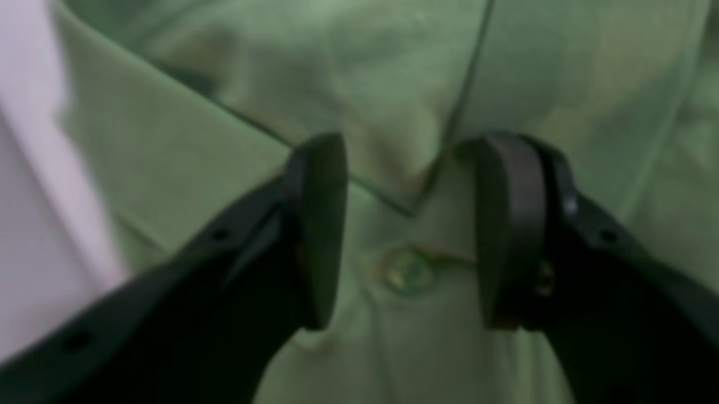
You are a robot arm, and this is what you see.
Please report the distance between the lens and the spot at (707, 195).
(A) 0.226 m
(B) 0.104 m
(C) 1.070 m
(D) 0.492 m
(B)

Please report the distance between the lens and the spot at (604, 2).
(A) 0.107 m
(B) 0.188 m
(A)

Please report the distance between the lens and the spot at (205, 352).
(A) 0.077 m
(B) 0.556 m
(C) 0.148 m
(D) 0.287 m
(A)

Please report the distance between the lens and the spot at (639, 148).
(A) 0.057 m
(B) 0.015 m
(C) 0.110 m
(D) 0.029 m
(C)

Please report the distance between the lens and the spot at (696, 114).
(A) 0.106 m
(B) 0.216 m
(A)

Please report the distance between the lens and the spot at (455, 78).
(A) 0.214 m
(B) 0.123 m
(B)

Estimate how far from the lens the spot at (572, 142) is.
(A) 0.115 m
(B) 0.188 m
(A)

